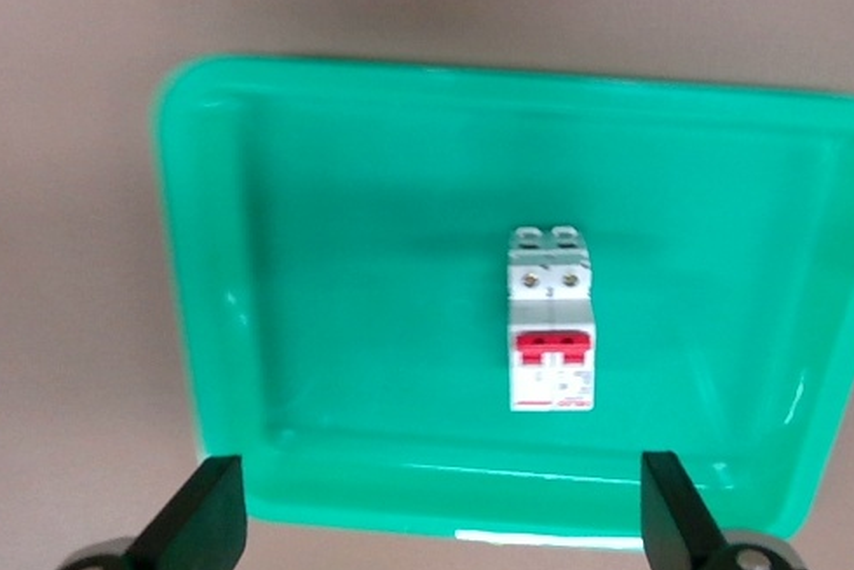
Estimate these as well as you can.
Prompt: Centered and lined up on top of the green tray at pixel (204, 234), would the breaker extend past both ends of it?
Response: no

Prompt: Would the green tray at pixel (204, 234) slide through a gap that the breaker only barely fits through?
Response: no

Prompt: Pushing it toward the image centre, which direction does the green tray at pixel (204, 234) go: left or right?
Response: right

